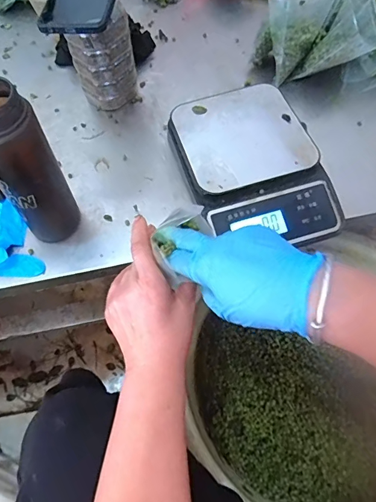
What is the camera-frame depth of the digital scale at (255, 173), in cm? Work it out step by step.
Opposite edges: (233, 90), (295, 245)
Real span across the view ≈ 20.1 cm
Span in pixels = √((295 − 233)² + (245 − 90)²) = 167 px
Focal length ≈ 390 px
Depth = focal length × real span ÷ span in pixels = 390 × 20.1 ÷ 167 = 46.9 cm
